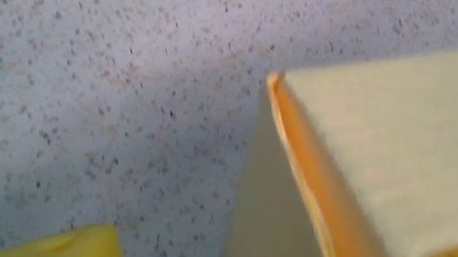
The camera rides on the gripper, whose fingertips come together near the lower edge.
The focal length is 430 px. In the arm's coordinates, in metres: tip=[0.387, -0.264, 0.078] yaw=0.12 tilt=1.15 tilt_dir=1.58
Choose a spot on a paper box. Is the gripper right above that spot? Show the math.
Paper box: pixel (386, 164)
Where the gripper would land: (263, 248)
Gap right in the image ≈ 0.010 m
Gap up in the image ≈ 0.003 m
Image right, in the arm's axes = (cos(yaw), sin(yaw)) = (cos(0.12), sin(0.12)) = (0.993, 0.120)
Image up, in the arm's axes = (-sin(yaw), cos(yaw)) = (-0.120, 0.993)
Move = gap right × image right + gap up × image up = 0.010 × (0.993, 0.120) + 0.003 × (-0.120, 0.993) = (0.010, 0.004) m
Target = tip + move = (0.387, -0.264) + (0.010, 0.004) = (0.397, -0.260) m
Length of the move = √(0.010² + 0.004²) = 0.011 m
Lined up (within 0.02 m)? 0.011 < 0.02, so yes
